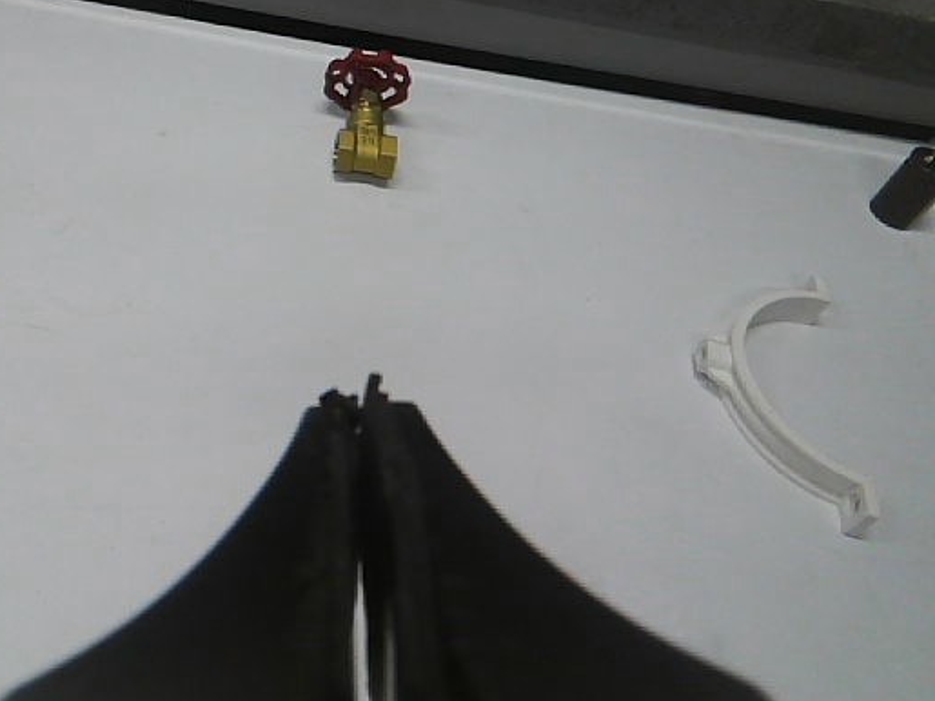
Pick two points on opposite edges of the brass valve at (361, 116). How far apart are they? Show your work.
Actual size: about 7.2 cm
Opposite edges: (354, 171), (371, 52)
Apparent size = sqrt((371 - 354)^2 + (171 - 52)^2) = 120 px
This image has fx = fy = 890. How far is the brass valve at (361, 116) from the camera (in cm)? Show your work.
Distance from the camera = focal length * actual size / apparent size = 890 * 7.2 / 120 = 53.4 cm
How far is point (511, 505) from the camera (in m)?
0.387
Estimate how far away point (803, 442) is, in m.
0.419
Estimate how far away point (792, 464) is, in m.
0.423
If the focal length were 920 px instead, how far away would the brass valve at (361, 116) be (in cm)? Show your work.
Distance from the camera = focal length * actual size / apparent size = 920 * 7.2 / 120 = 55.2 cm
